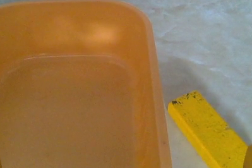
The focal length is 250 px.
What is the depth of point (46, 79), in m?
0.243
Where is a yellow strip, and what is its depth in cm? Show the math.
Position in the image: (210, 130)
Edges: (205, 162), (240, 137)
Size in the image = sqrt((240 - 205)^2 + (162 - 137)^2) = 43 px
Real size ≈ 3.1 cm
Depth = focal length * real size / size in the image = 250 * 3.1 / 43 = 18.0 cm
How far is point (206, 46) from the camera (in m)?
0.276
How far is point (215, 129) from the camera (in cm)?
18.5
